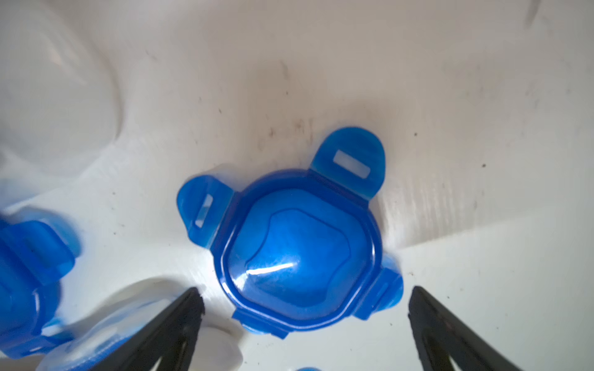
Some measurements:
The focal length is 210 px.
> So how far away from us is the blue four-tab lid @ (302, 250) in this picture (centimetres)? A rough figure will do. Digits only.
11
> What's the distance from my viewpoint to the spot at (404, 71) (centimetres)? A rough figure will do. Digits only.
9
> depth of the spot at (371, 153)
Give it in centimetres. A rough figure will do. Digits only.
10
